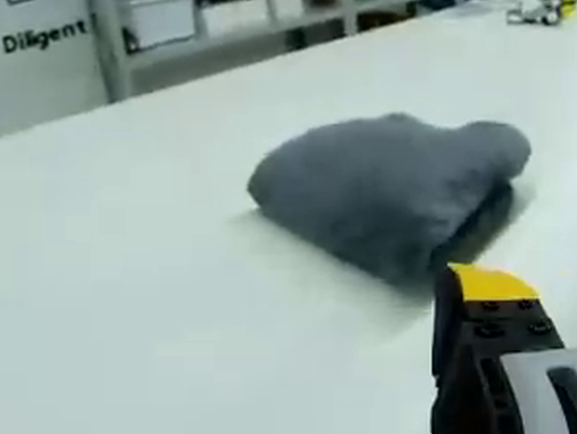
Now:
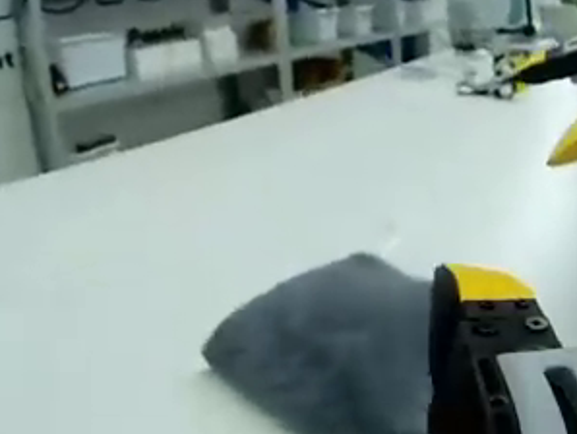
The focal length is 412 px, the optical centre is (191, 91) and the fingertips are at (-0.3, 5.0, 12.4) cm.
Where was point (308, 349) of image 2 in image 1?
[343, 186]
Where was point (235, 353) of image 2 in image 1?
[274, 183]
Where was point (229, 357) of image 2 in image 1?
[269, 188]
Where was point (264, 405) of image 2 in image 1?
[301, 232]
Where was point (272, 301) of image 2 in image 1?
[307, 140]
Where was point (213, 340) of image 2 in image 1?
[255, 174]
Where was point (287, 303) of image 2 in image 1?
[322, 144]
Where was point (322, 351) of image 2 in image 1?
[356, 189]
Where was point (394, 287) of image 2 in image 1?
[421, 131]
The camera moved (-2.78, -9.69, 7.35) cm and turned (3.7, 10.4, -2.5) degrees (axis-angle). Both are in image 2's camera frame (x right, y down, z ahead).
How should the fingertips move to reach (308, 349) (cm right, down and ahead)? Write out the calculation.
In image 1: (343, 186)
Lens distortion: too large to triangulate
Depth by eye ~ 23.6 cm
Right of the camera ~ 8.2 cm
Down from the camera ~ 17.8 cm
Offset = (right, down, depth) - fingertips = (8.2, 17.8, 23.6) - (-0.3, 5.0, 12.4) = (8.5, 12.8, 11.2) cm
Would the fingertips close on that exact spot? no
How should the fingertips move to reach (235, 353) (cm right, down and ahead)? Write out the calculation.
In image 1: (274, 183)
Lens distortion: too large to triangulate
Depth by eye ~ 26.4 cm
Right of the camera ~ 3.3 cm
Down from the camera ~ 19.7 cm
Offset = (right, down, depth) - fingertips = (3.3, 19.7, 26.4) - (-0.3, 5.0, 12.4) = (3.6, 14.7, 14.0) cm
Would the fingertips close on that exact spot? no
